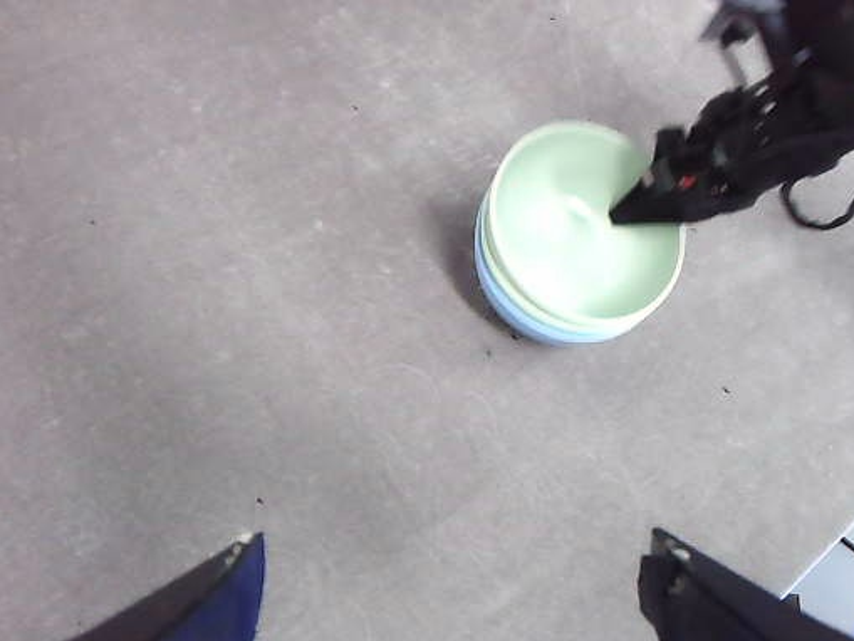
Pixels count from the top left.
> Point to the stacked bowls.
x=584, y=235
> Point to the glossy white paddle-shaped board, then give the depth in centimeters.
I can't spot any glossy white paddle-shaped board.
